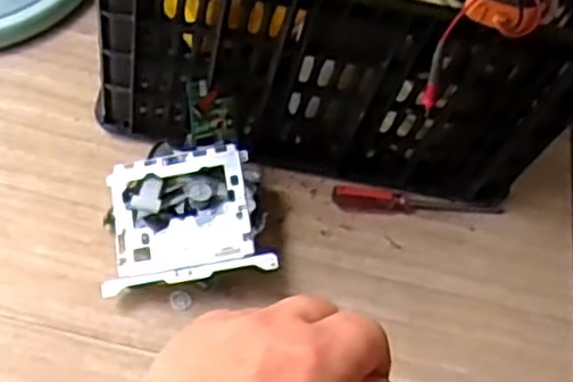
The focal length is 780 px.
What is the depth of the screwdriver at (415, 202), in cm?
86.5
